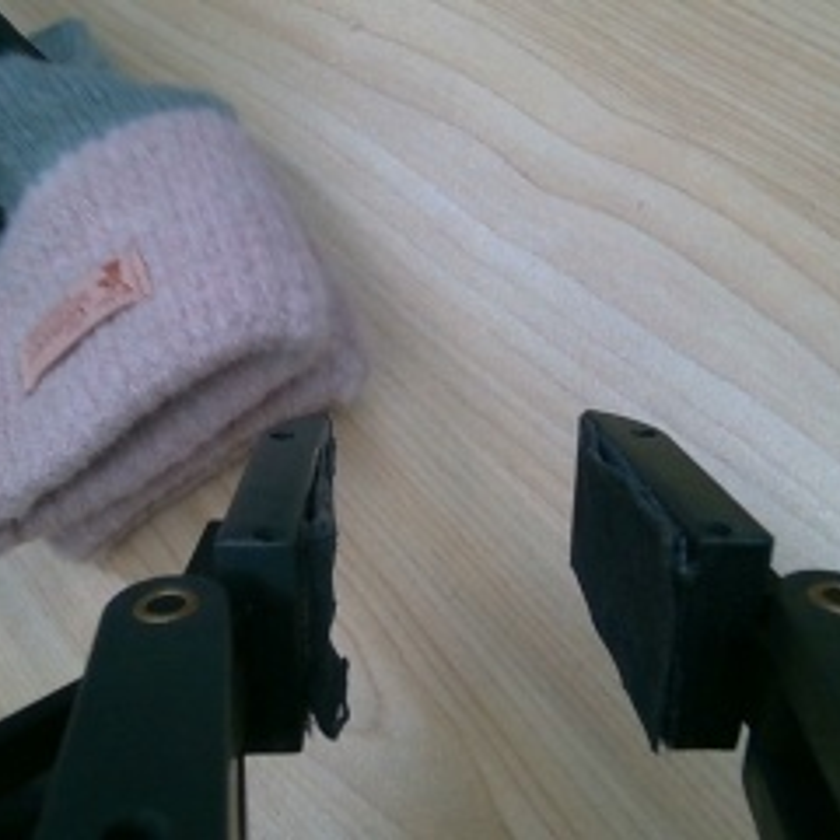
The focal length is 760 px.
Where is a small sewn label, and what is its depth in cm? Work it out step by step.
Location: (110, 288)
Edges: (22, 363), (144, 263)
Apparent size = √((144 − 22)² + (363 − 263)²) = 158 px
Actual size ≈ 2.9 cm
Depth = focal length × actual size / apparent size = 760 × 2.9 / 158 = 13.9 cm
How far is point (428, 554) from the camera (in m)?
0.155
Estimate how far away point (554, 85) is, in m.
0.188
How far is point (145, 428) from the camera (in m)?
0.137
